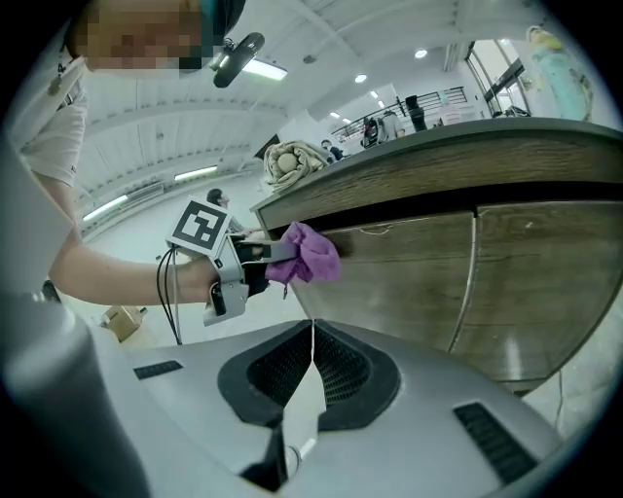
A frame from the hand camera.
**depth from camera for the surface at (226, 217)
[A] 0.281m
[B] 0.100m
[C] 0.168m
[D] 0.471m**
[C] 0.168m

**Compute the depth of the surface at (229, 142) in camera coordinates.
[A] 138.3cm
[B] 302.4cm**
[B] 302.4cm

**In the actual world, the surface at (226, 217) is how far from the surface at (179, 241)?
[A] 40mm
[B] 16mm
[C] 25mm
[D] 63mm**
[D] 63mm

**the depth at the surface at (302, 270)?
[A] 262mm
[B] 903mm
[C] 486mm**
[A] 262mm

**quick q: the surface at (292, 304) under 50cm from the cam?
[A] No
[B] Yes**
[A] No

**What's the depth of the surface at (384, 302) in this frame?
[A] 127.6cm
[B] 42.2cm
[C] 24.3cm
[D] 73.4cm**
[C] 24.3cm

